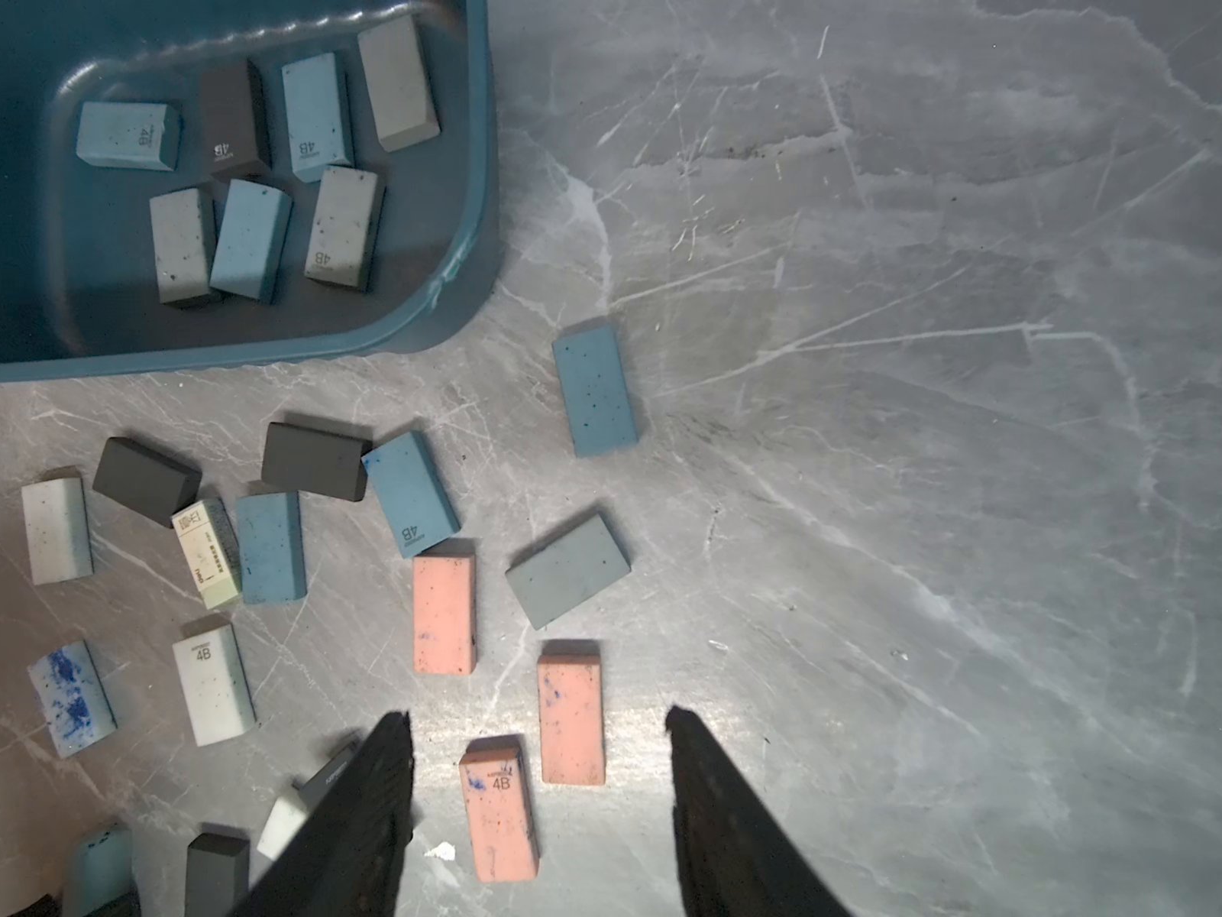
[request] I'm curious how wide the pale grey eraser at (345,218) is. No need to be exact.
[reply] 1 inch.
[request] How far from the camera would you say the pink eraser at (442,575) is? No need to be exact.
[reply] 8 inches.
[request] What does the grey-blue eraser at (580,565) measure across? No need to be exact.
[reply] 1 inch.
[request] Estimate the pink eraser at (442,575)'s real width, not how big it looks in the image. No need to be exact.
[reply] 1 inch.
